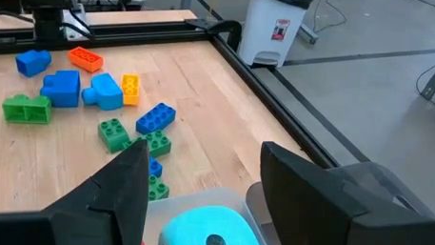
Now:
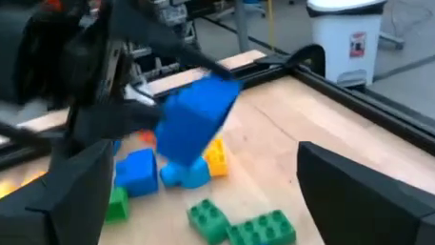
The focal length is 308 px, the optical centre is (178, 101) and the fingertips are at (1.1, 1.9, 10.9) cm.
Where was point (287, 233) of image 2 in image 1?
[165, 144]
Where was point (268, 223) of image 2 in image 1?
[153, 138]
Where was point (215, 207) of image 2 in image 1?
[121, 125]
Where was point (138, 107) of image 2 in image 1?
[73, 33]
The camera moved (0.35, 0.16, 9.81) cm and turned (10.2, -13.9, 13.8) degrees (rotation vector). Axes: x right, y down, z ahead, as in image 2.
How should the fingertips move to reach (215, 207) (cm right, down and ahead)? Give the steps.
Same point in image 1: (121, 125)
Lens distortion: small
Without the rotation = (121, 125) rotated by (-10.2, 13.9, -13.8) degrees = (209, 185)
Disparity in y = 185 − 207 = -22 px
Pixels from centre = 185 − 101 = 84 px
Depth = (focal length × move down − pixels from centre × move ahead) / disparity = (308 × 0.16 − 84 × 9.81) / (-22) = (49.28 − 824.04) / (-22) = -774.76 / (-22) = 35.2 cm
Right of the camera = (x − centre x) × depth / focal length = (215 − 178) × 35.2 / 308 = 4.2 cm
Down from the camera = (y − centre y) × depth / focal length = (207 − 101) × 35.2 / 308 = 12.1 cm
From the fingertips = (right, down, depth) − fingertips = (4.2, 12.1, 35.2) − (1.1, 1.9, 10.9) = (3.1, 10.2, 24.3) cm
Between the fingers? no
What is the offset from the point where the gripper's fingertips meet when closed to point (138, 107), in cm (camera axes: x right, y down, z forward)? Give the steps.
Same point in image 1: (73, 33)
Lens distortion: small
Without the rotation = (73, 33) rotated by (-10.2, 13.9, -13.8) degrees = (146, 107)
Disparity in x = 146 − 138 = 8 px, too small to triangulate
Depth ≈ 20.1 cm
Right of the camera = (x − centre x) × depth / focal length = (138 − 178) × 20.1 / 308 = -2.6 cm
Down from the camera = (y − centre y) × depth / focal length = (107 − 101) × 20.1 / 308 = 0.4 cm
From the fingertips = (right, down, depth) − fingertips = (-2.6, 0.4, 20.1) − (1.1, 1.9, 10.9) = (-3.7, -1.5, 9.2) cm
Between the fingers? no
